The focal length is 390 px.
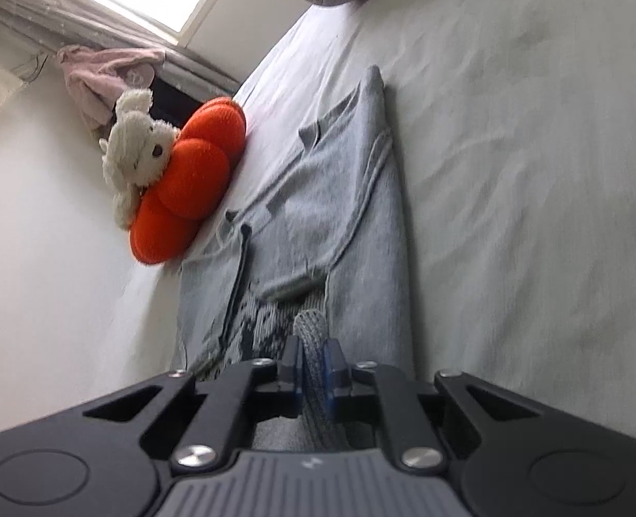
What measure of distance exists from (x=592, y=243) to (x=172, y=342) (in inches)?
19.06

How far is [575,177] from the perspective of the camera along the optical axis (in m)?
0.126

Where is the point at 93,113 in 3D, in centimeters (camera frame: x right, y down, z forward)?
(-140.9, -91.0, 200.5)

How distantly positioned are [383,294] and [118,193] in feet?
2.002

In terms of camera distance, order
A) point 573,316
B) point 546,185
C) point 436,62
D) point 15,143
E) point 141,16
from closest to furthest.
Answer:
point 573,316, point 546,185, point 436,62, point 15,143, point 141,16

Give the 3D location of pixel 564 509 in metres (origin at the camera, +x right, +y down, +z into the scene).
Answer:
(0.036, 0.036, 0.038)

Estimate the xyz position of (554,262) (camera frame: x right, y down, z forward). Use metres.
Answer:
(0.086, 0.002, 0.121)

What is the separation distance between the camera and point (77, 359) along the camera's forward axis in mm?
1670

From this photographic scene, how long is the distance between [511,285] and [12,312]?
2159 mm

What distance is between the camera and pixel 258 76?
109.9 centimetres

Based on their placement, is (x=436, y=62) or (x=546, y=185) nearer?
(x=546, y=185)

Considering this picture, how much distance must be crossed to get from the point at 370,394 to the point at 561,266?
0.084 meters

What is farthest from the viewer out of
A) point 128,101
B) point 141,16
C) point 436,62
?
point 141,16

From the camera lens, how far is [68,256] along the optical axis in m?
1.833

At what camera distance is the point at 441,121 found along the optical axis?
0.712 feet

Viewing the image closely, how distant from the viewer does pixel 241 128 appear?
660 millimetres

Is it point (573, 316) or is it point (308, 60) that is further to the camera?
point (308, 60)

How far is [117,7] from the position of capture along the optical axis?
1.935 meters

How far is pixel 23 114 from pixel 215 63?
1.371 meters

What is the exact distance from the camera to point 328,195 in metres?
0.283

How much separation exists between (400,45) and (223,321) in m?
0.303

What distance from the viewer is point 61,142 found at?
199.5 cm

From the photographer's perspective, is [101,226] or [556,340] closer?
[556,340]
